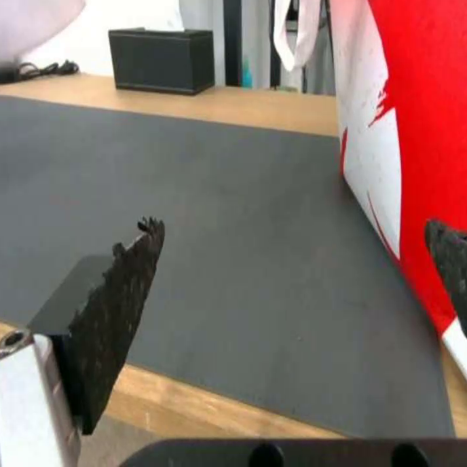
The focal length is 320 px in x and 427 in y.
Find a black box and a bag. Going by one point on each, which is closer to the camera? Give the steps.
Black box: pixel (161, 61), depth ~ 70.1 cm
Bag: pixel (460, 89), depth ~ 14.7 cm
Depths: 14.7 < 70.1
Closer to the camera: bag
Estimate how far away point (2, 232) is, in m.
0.303
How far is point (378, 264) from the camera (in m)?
0.284
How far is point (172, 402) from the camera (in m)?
0.191
